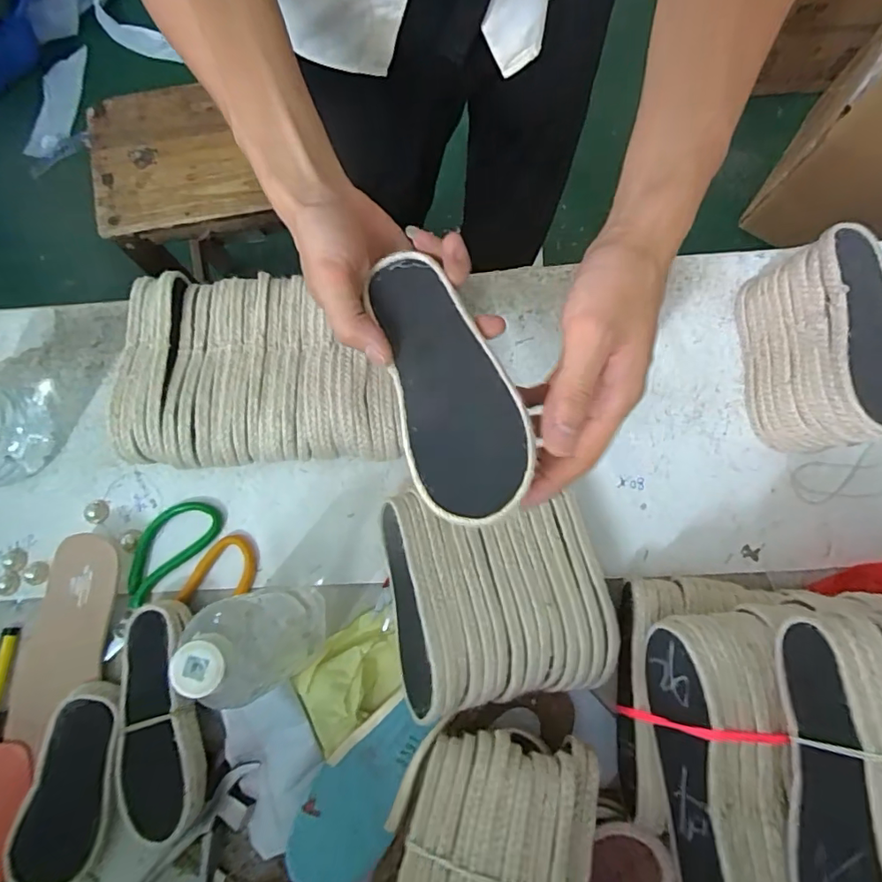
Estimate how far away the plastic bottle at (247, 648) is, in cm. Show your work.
Edge pixels: (171, 687), (322, 595)
True size ≈ 12.6 cm
Apparent size = √((322 - 171)² + (687 - 595)²) = 177 px
Focal length ≈ 520 px
Depth = focal length · true size / apparent size = 520 · 12.6 / 177 = 37.0 cm
